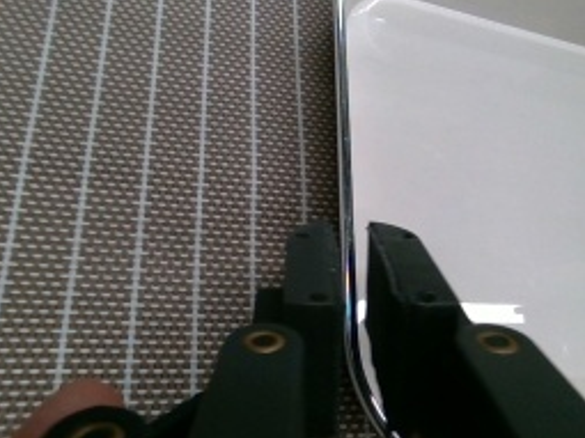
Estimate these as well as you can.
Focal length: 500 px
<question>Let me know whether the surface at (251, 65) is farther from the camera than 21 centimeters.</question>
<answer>no</answer>
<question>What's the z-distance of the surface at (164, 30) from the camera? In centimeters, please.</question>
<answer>Roughly 13.4 centimeters.</answer>
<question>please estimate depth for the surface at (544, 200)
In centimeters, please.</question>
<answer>Somewhere near 14.9 centimeters.</answer>
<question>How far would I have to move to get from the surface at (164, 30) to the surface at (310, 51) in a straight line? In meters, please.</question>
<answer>roughly 0.041 meters</answer>
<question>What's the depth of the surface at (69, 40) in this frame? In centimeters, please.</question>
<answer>Roughly 12.5 centimeters from the viewpoint.</answer>
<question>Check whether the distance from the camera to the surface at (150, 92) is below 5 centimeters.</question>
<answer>no</answer>
